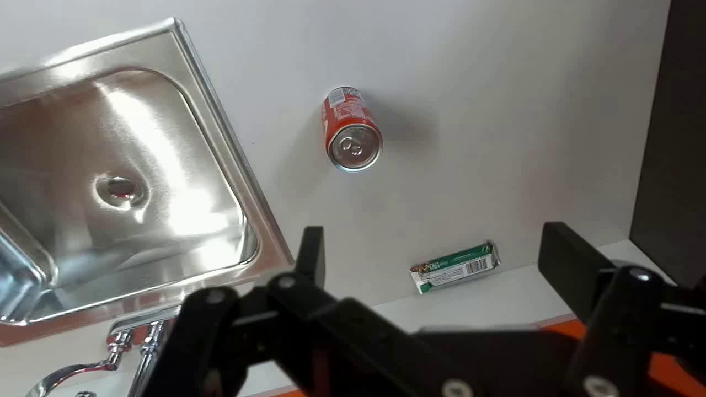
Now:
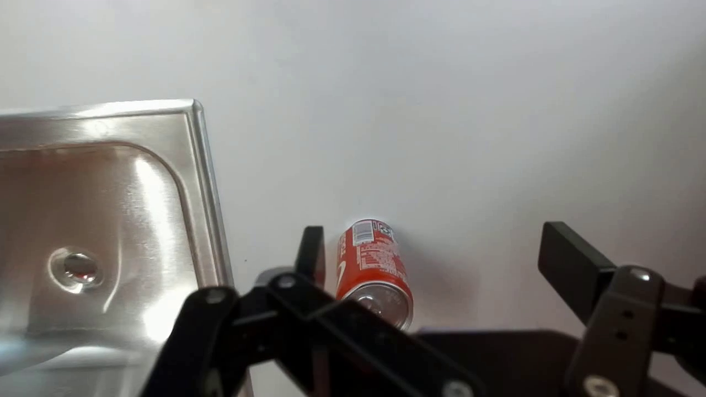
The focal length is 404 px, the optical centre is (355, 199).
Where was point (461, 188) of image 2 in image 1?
[407, 44]
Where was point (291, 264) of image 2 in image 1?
[288, 139]
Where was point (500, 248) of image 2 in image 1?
[448, 88]
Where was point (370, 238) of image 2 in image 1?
[343, 99]
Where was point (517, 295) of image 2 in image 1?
[469, 124]
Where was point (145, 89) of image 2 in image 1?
[131, 16]
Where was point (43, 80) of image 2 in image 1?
[47, 28]
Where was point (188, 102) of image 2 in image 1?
[170, 21]
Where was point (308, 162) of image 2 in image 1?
[280, 50]
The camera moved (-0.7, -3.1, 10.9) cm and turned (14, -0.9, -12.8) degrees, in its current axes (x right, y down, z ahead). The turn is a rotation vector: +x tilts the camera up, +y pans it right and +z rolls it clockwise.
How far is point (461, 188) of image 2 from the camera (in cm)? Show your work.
Same point in image 1: (407, 44)
Lens distortion: small
Without the rotation = (407, 44) rotated by (-14, 0.9, 12.8) degrees = (431, 163)
Shift in x = 431 − 461 = -30 px
Pixels from centre = 431 − 355 = 76 px
Depth = (focal length × move right − pixels from centre × move ahead) ÷ shift = (404 × (-0.7) − 76 × 10.9) ÷ (-30) = (-282.8 − 828.4) ÷ (-30) = -1111.2 ÷ (-30) = 37.0 cm
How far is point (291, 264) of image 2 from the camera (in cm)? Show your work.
Same point in image 1: (288, 139)
Lens distortion: small
Without the rotation = (288, 139) rotated by (-14, 0.9, 12.8) degrees = (299, 225)
Shift in y = 225 − 264 = -39 px
Pixels from centre = 225 − 199 = 26 px
Depth = (focal length × move down − pixels from centre × move ahead) ÷ shift = (404 × (-3.1) − 26 × 10.9) ÷ (-39) = (-1252.4 − 283.4) ÷ (-39) = -1535.8 ÷ (-39) = 39.4 cm
